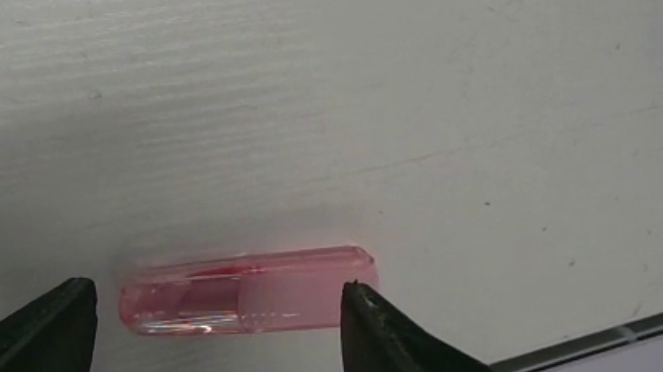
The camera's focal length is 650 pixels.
Q: How far in the gripper's pointing direction does the pink capsule lie beyond the fingertips, in cm?
A: 3.1 centimeters
Q: Is the pink capsule on the gripper's line, within 2.1 centimeters?
A: Nope
